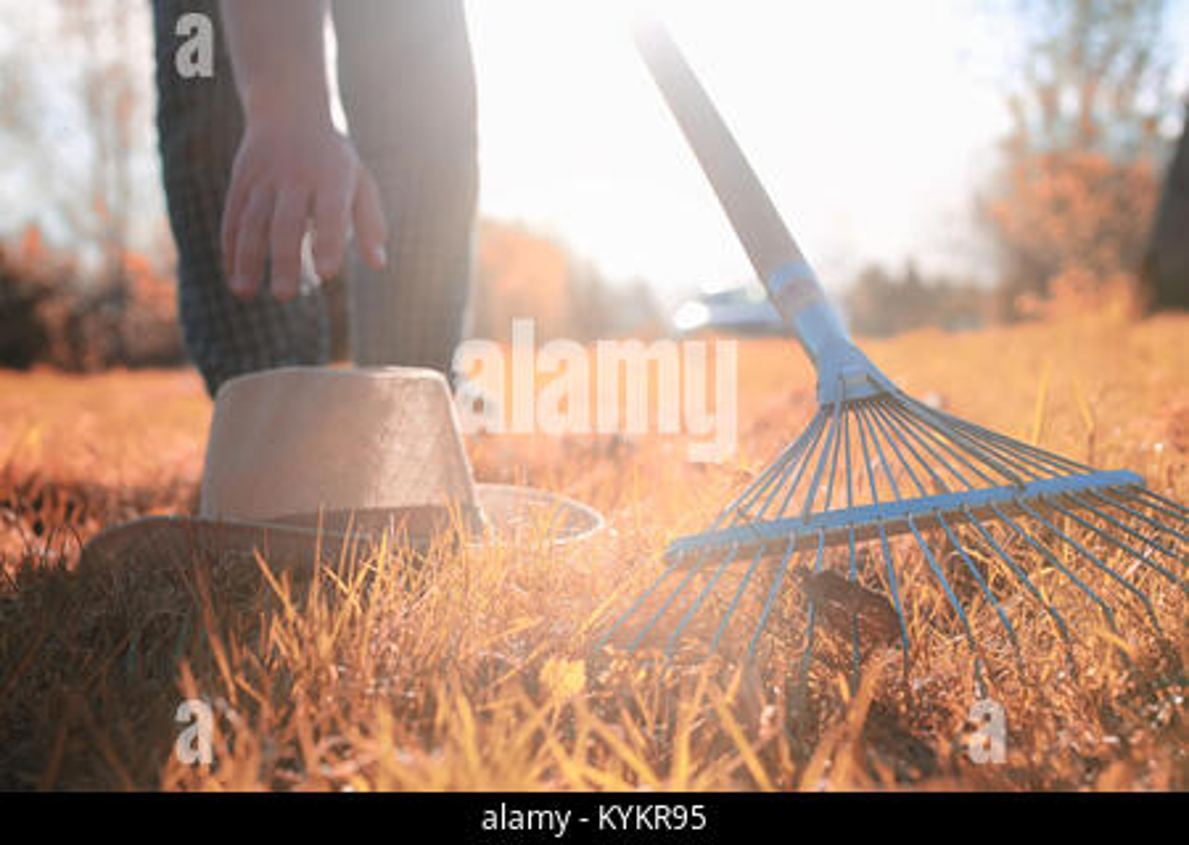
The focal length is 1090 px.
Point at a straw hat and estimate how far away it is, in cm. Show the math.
Pixel: (342, 473)
Endpoints: (83, 553), (585, 505)
Size in pixels = sqrt((585 - 83)**2 + (553 - 505)**2) = 504 px
True size ~ 31.0 cm
Depth = focal length * true size / size in pixels = 1090 * 31.0 / 504 = 67.0 cm
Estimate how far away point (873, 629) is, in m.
0.52
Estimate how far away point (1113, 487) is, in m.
0.56
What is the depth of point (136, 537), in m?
0.62
